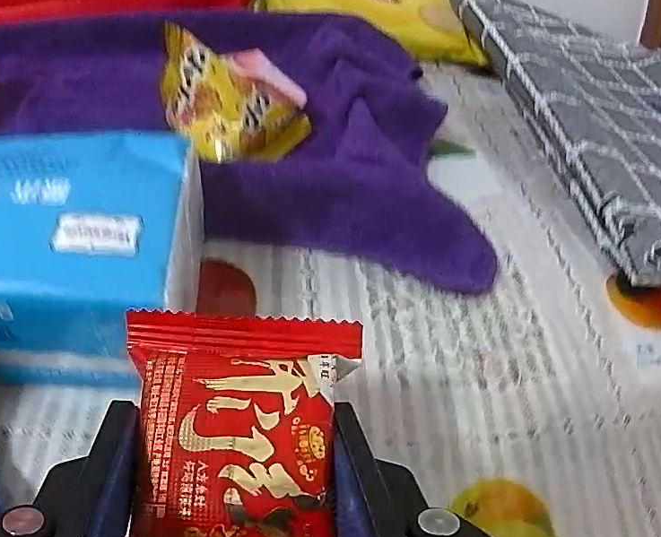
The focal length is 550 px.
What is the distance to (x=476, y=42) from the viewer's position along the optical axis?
405mm

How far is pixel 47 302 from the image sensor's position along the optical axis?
14.3 cm

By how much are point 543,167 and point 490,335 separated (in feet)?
0.49

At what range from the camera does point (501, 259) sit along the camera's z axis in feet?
0.83

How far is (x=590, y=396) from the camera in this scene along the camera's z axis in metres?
0.20

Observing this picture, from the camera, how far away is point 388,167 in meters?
0.23

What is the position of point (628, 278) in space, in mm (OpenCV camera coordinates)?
(145, 4, 240)

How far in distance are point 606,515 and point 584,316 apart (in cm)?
9.2

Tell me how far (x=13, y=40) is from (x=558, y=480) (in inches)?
17.59

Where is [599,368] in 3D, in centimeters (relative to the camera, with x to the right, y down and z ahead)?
(11.5, 4.0, 21.1)

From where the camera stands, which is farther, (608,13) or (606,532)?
(608,13)

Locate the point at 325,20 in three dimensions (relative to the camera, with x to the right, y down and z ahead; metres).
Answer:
(0.001, -0.176, 0.368)

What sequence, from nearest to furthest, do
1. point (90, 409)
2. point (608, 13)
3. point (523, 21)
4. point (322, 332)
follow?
point (322, 332)
point (90, 409)
point (523, 21)
point (608, 13)

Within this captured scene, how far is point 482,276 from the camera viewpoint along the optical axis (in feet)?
0.78

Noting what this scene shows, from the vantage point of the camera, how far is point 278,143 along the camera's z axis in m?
0.28

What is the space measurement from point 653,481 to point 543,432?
0.05 m

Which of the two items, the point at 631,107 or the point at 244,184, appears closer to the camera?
the point at 244,184

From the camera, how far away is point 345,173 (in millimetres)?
224

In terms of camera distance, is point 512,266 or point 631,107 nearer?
point 512,266

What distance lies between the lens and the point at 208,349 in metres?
0.11

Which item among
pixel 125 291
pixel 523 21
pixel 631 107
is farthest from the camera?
pixel 523 21

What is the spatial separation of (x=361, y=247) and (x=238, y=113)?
9.0 centimetres

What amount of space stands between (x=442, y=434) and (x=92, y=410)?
123 millimetres
